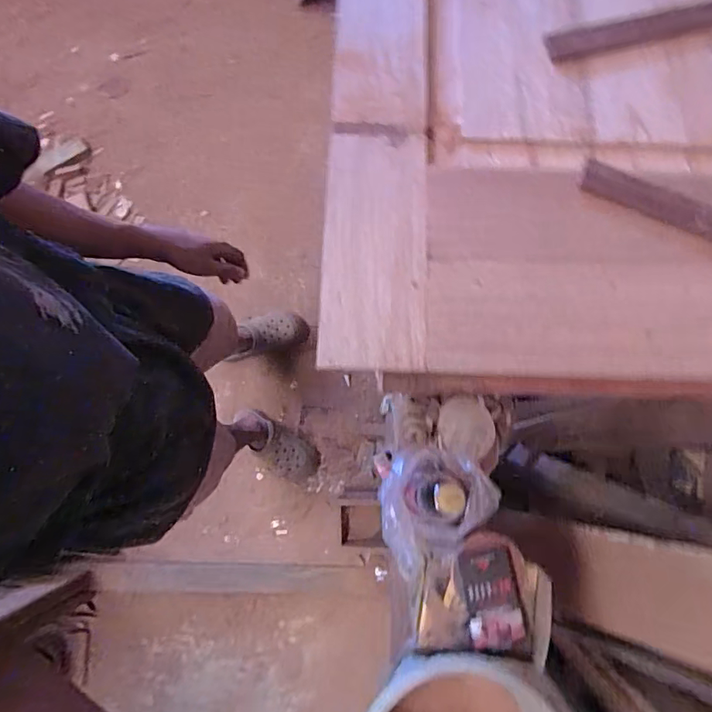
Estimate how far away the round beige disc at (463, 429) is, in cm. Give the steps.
Edges: (467, 396), (467, 460)
True size ≈ 9.0 cm
Size in pixels = 460 - 396 = 64 px
Focal length ≈ 480 px
Distance = focal length * true size / size in pixels = 480 * 9.0 / 64 = 67.5 cm
